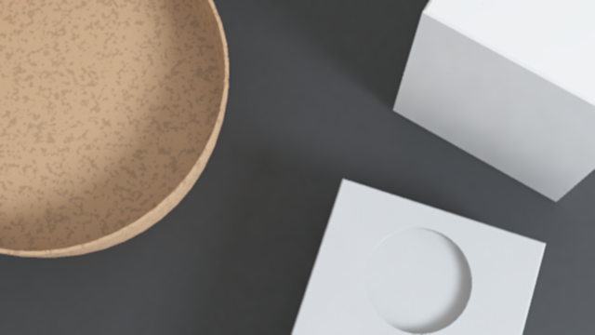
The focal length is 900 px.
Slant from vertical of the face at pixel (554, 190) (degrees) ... 0
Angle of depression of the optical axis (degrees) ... 74
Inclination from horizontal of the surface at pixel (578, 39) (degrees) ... 0
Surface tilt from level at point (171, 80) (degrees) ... 0
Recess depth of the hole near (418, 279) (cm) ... 0.4
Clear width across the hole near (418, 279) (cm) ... 3.6
